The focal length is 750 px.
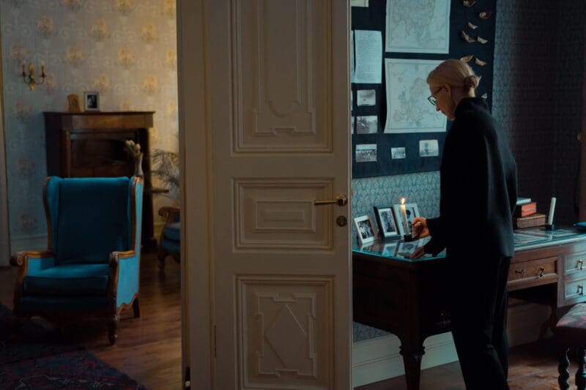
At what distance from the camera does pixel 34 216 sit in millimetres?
7773

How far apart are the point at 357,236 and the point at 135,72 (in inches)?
199

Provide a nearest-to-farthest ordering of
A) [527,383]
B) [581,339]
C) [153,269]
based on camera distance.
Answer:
1. [581,339]
2. [527,383]
3. [153,269]

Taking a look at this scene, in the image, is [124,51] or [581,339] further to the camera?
[124,51]

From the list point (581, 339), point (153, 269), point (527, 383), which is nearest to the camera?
point (581, 339)

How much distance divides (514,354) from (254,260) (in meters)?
2.04

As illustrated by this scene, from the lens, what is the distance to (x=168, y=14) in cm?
836

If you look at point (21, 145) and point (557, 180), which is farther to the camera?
point (21, 145)

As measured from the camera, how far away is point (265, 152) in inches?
131

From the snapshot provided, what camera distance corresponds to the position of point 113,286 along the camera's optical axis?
4.96 metres

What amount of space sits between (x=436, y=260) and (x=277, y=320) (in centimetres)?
77

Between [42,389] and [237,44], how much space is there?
2176 millimetres

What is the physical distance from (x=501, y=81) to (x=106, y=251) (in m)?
2.91

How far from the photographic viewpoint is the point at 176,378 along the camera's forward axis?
420 centimetres

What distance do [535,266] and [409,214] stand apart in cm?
72

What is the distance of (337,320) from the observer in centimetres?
336

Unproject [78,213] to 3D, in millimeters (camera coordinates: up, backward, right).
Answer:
(-131, -5359, -1535)

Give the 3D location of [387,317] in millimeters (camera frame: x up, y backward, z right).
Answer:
(-582, -3553, 449)

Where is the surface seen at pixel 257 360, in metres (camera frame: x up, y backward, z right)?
(-0.76, -3.45, -0.16)

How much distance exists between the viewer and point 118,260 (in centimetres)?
497

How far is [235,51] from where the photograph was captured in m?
3.31

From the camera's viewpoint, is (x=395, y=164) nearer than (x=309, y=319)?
No

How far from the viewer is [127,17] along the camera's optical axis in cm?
812
